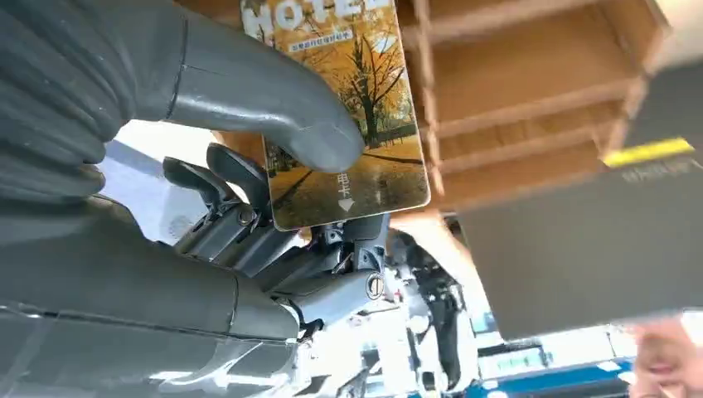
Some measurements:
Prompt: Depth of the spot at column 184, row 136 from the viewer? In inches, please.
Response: 14.1 in

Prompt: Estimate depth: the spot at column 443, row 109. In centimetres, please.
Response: 18.6 cm

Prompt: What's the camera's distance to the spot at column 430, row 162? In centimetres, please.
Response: 20.7 cm

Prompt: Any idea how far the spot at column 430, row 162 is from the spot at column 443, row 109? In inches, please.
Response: 1.3 in

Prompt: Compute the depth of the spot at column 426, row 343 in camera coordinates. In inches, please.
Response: 72.2 in

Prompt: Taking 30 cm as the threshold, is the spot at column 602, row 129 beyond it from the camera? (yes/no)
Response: No

